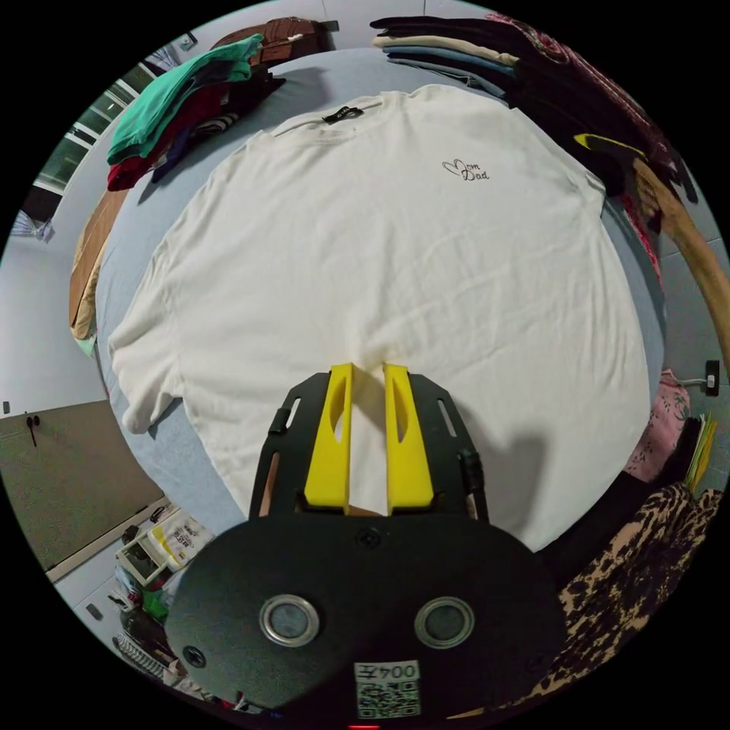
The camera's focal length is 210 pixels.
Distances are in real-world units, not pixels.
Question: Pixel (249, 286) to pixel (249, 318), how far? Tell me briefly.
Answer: Approximately 36 mm.

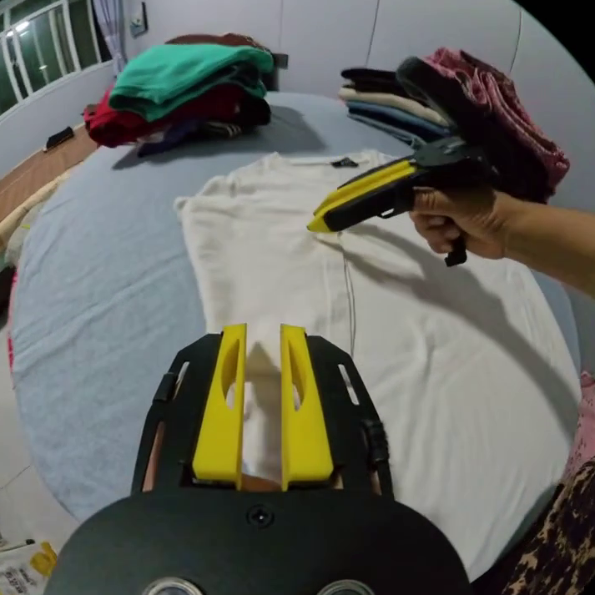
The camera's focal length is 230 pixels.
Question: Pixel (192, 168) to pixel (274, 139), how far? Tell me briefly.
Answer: Approximately 209 mm.

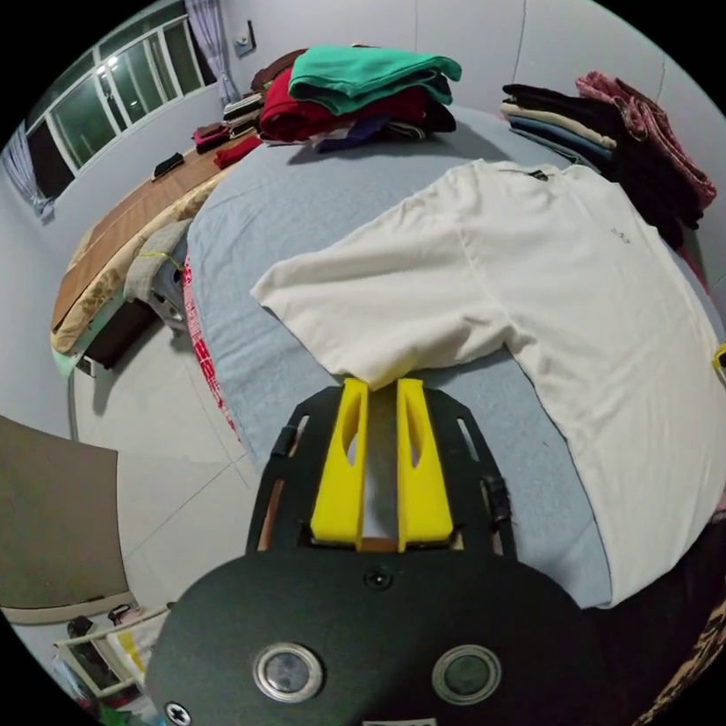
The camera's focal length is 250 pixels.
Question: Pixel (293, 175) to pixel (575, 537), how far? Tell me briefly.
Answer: Approximately 617 mm.

